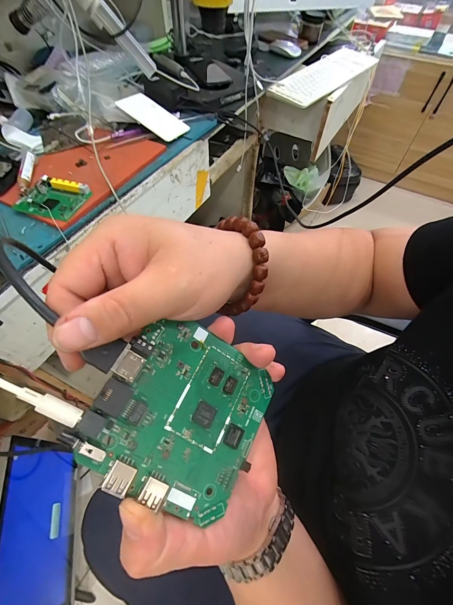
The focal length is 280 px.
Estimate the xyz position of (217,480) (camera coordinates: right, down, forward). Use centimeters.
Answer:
(-0.6, 10.7, 16.5)

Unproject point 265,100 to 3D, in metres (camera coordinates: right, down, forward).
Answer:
(0.123, -0.635, 0.881)

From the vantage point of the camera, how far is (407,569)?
185 millimetres

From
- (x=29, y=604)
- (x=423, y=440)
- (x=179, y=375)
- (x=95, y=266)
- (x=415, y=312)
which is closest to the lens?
(x=95, y=266)

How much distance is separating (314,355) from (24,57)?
1.13m

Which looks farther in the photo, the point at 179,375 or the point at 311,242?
the point at 311,242

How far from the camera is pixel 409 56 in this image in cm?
132.6

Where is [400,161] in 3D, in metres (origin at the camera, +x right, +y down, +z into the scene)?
(1.062, -0.862, 1.711)

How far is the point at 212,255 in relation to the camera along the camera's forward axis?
0.17 meters

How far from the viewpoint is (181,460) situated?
15.8 centimetres

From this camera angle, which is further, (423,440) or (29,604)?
(29,604)

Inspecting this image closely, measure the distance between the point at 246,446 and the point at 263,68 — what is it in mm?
1059

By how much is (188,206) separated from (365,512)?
70.0cm

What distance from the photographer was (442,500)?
193mm

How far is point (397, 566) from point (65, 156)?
0.75 metres

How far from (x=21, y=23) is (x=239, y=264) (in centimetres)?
85.5

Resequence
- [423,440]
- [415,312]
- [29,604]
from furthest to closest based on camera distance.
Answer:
1. [29,604]
2. [415,312]
3. [423,440]

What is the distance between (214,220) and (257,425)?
127.0 centimetres

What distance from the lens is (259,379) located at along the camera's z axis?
0.633ft

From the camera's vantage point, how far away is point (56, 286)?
146 millimetres

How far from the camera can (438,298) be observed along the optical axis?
0.23 m

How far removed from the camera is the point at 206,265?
0.16 m

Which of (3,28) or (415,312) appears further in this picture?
(3,28)
